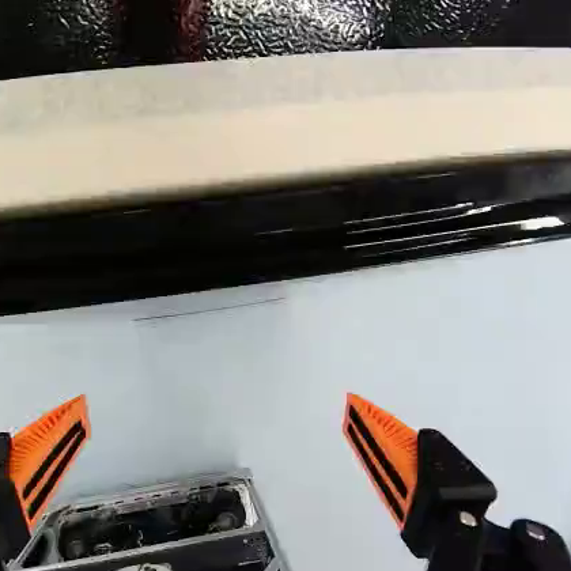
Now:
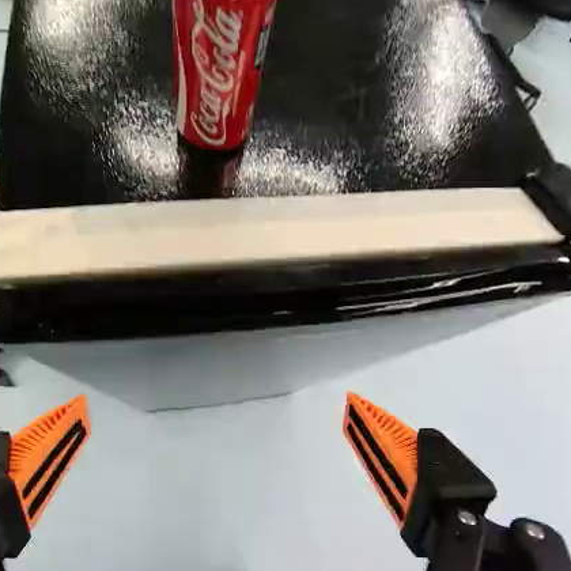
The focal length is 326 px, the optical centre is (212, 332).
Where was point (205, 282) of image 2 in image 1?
[146, 223]
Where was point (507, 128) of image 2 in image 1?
out of view
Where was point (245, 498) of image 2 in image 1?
[237, 396]
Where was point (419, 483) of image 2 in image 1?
on the gripper
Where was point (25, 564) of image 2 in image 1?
hidden
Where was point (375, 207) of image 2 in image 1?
[432, 76]
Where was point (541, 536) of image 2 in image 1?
on the gripper
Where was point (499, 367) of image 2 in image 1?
[513, 264]
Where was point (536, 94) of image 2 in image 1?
out of view
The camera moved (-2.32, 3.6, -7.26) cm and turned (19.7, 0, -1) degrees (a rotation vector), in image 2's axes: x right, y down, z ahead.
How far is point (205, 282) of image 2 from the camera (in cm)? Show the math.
Match in image 1: (146, 223)
Lens distortion: small
With the camera's turn undone = (146, 223) rotated by (-19.7, 0, 1) degrees = (150, 338)
Shift in y = 338 - 282 = 56 px
Pixels from centre = 338 - 332 = 6 px
Depth = (focal length · move down - pixels from centre · move ahead) / shift = (326 · 3.6 - 6 · (-7.26)) / 56 = (1173.6 - (-43.56)) / 56 = 1217.16 / 56 = 21.7 cm
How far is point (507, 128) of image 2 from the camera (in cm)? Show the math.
Match in image 1: out of view, so can't triangulate
Estimated depth ≈ 28.4 cm
